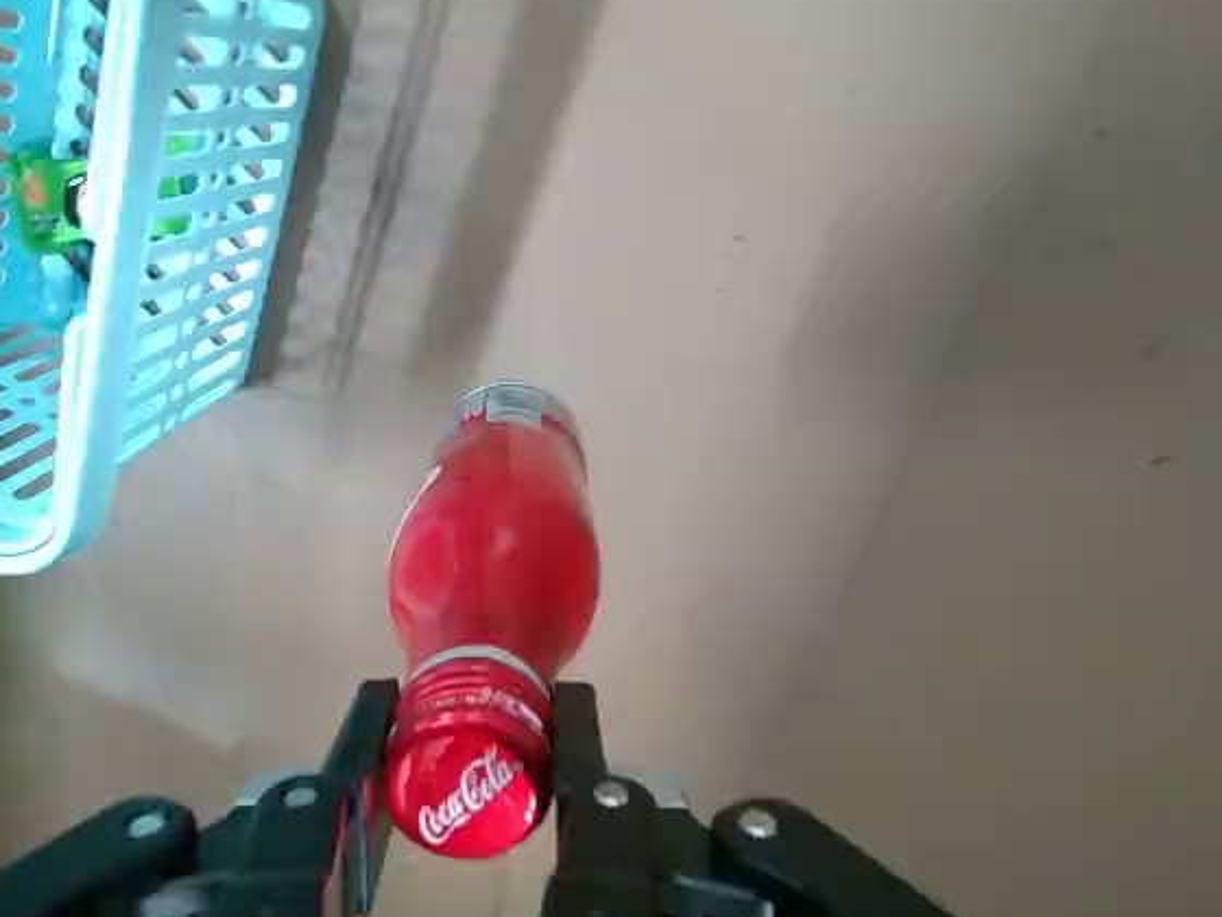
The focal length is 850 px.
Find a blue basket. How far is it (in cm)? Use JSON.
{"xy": [127, 33], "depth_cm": 27.5}
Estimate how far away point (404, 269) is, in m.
0.473
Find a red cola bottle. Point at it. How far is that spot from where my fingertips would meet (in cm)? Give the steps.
Where the fingertips would meet: pixel (480, 721), depth: about 15.6 cm
Red cola bottle: pixel (492, 564), depth: about 17.0 cm
Ahead = object depth - fingertip depth = 17.0 - 15.6 = 1.4 cm
Right of the fingertips: about 0.2 cm
Down from the fingertips: about -2.7 cm
Total distance = sqrt(ahead^2 + right^2 + down^2) = sqrt(1.4^2 + 0.2^2 + (-2.7)^2) = 3.0 cm
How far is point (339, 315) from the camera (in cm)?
49.4
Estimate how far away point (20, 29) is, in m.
0.463
